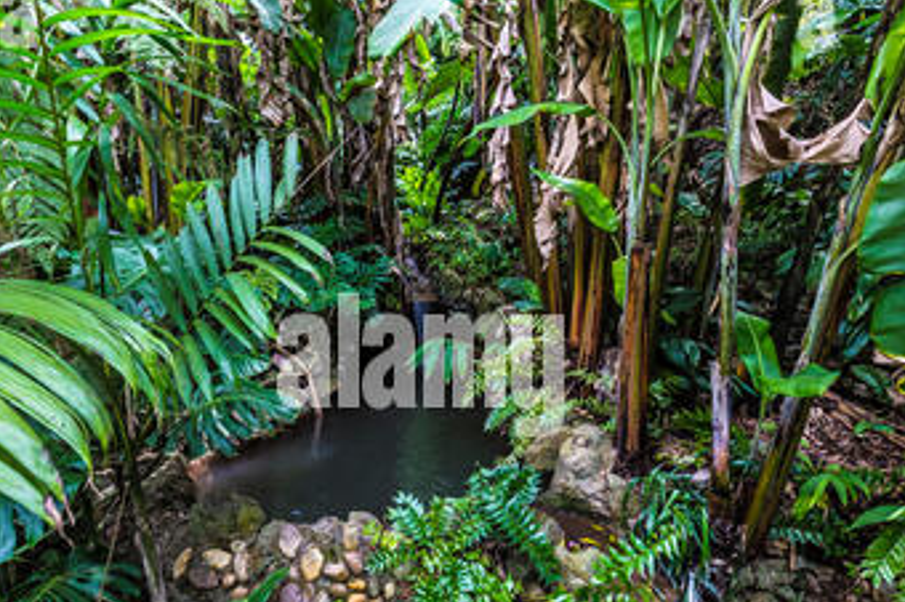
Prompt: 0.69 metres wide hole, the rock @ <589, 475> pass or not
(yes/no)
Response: yes

